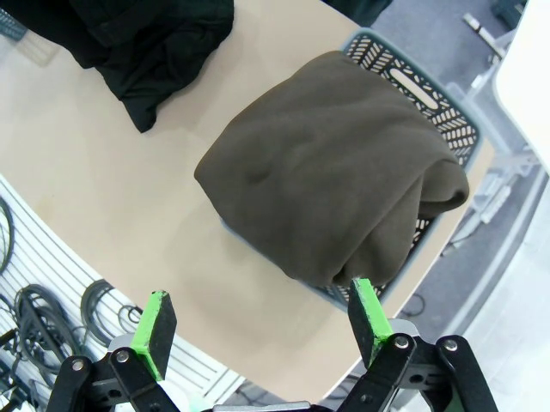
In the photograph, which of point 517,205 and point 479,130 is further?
point 517,205

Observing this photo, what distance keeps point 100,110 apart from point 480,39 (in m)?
1.958

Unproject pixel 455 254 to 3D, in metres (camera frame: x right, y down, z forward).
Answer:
(0.912, 0.204, 1.395)

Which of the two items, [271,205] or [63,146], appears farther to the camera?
[63,146]

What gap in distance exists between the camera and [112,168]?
0.452m

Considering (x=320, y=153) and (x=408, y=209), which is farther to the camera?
(x=320, y=153)

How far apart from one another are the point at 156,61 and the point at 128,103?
7.8cm

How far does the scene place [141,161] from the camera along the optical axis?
0.454 metres

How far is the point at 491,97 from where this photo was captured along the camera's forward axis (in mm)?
1318

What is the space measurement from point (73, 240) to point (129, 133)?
20.6 centimetres

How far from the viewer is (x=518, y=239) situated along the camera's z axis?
1.393 metres

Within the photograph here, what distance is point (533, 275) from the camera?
1171 millimetres

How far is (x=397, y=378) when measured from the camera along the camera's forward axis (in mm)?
76

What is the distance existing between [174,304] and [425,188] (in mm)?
398

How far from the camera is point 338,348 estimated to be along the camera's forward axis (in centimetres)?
48.6

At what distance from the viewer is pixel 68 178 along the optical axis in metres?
0.449

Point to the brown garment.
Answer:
(335,172)

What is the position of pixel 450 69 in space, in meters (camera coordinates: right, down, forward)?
(0.929, -0.769, 1.351)
